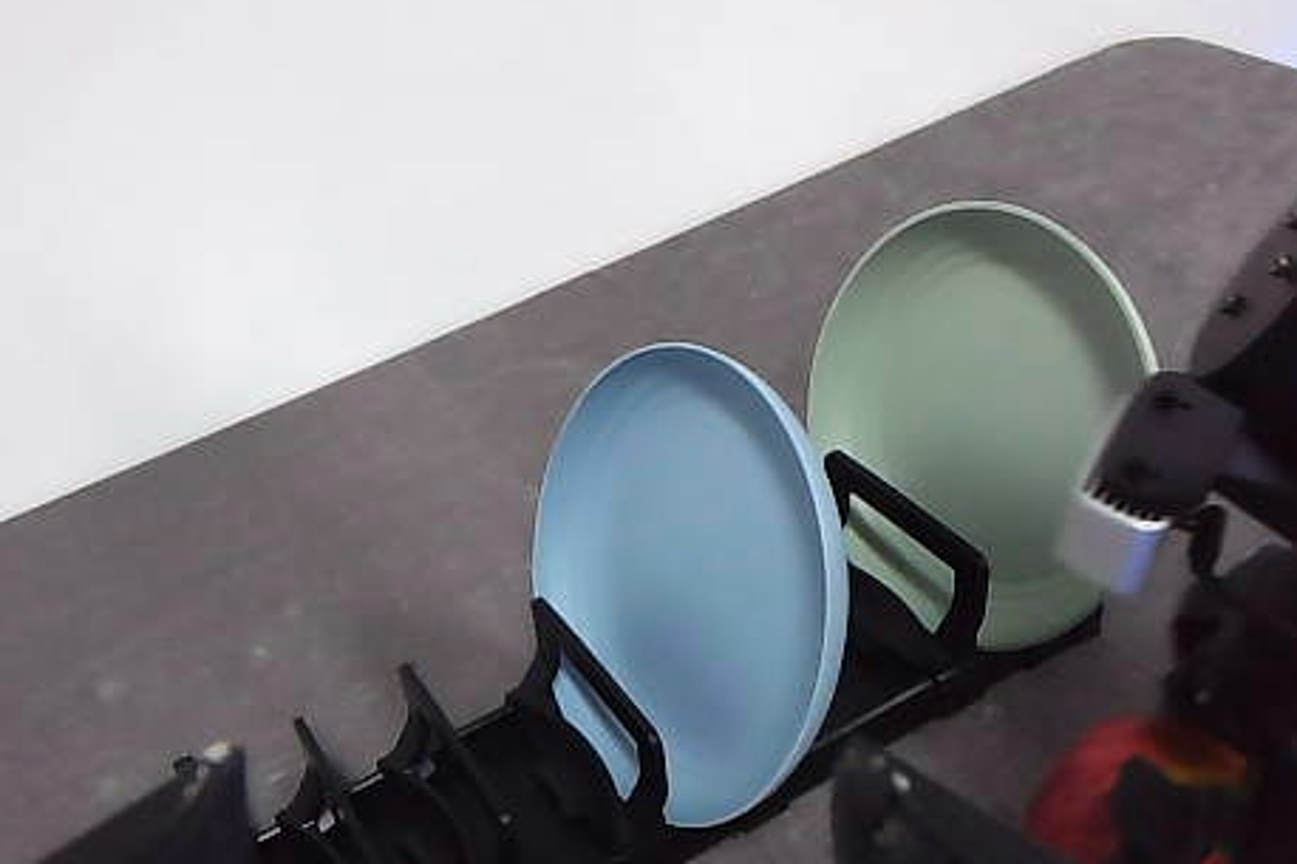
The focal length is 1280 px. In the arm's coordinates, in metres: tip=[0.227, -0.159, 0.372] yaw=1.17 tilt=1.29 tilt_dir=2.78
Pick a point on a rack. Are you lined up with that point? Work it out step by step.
Rack: pixel (468, 837)
Spot straight below the gripper: below the picture
Error right in the picture ≈ -0.083 m
Error up in the picture ≈ 0.276 m
Picture right, in the arm's axes = (cos(yaw), sin(yaw)) = (cos(1.17), sin(1.17)) = (0.390, 0.921)
Picture up, in the arm's axes = (-sin(yaw), cos(yaw)) = (-0.921, 0.390)
Move = error right * picture right + error up * picture up = -0.083 * (0.390, 0.921) + 0.276 * (-0.921, 0.390) = (-0.287, 0.031) m
Target = tip + move = (0.227, -0.159) + (-0.287, 0.031) = (-0.060, -0.128) m
Distance to move = sqrt((-0.287)^2 + 0.031^2) = 0.289 m
Lined up (within 0.02 m)? 0.289 >= 0.02, so no
